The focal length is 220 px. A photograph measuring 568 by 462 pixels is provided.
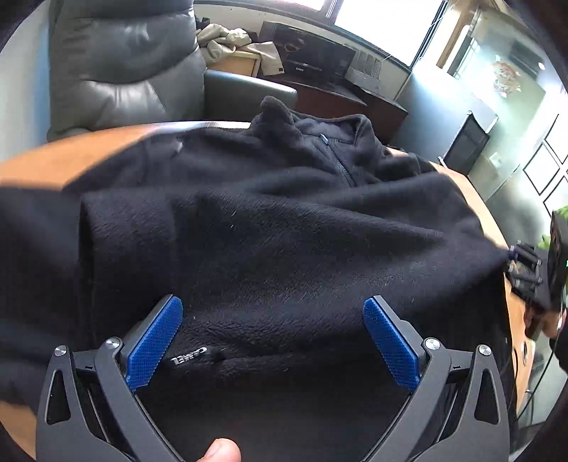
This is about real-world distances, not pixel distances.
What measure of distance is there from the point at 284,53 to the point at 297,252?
1174 millimetres

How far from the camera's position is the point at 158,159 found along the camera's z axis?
6.14 inches

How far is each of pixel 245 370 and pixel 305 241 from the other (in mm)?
85

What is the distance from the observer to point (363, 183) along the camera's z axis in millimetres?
215

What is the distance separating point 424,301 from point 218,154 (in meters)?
0.20

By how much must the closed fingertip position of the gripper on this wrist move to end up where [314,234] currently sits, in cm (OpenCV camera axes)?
(2.3, -3.5, 0.8)

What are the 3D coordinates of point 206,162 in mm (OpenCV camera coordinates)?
(-60, -59, 167)

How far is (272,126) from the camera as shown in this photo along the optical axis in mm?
197

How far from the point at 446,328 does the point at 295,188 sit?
7.13 inches

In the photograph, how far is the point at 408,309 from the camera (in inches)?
4.82

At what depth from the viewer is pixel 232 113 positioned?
722 mm

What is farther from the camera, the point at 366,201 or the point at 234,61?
the point at 234,61

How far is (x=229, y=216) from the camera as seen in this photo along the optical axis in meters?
0.13

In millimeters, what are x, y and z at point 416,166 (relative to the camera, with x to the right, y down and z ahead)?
(203, -99, 261)

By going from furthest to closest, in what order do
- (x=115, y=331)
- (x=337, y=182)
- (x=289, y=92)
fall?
(x=289, y=92)
(x=337, y=182)
(x=115, y=331)

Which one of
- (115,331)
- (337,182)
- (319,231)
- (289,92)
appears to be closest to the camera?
(115,331)

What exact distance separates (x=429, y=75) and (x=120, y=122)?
2253 millimetres

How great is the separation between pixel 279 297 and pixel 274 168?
11.5 cm

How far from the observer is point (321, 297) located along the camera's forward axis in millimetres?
123

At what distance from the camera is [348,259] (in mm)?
141

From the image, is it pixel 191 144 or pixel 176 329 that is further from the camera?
pixel 191 144

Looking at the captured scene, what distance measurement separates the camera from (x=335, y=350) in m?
0.11

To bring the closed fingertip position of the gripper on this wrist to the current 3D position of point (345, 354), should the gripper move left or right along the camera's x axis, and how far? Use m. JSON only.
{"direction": "right", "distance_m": 0.040}

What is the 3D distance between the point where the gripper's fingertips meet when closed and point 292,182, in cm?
9.1

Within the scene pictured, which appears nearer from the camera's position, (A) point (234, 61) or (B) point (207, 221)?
(B) point (207, 221)

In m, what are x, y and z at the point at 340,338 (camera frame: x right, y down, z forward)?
(0.036, 0.060, 0.112)

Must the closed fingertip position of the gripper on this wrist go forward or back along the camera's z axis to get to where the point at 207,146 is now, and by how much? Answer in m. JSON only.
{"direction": "forward", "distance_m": 0.048}
